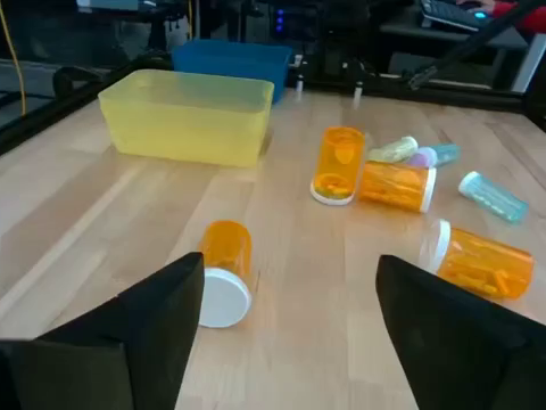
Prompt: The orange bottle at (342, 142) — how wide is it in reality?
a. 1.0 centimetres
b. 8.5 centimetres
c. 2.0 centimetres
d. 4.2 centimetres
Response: d

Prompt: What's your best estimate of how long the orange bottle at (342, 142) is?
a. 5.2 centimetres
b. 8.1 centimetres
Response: b

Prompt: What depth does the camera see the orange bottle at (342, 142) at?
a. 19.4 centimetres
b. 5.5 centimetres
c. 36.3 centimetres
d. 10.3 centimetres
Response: c

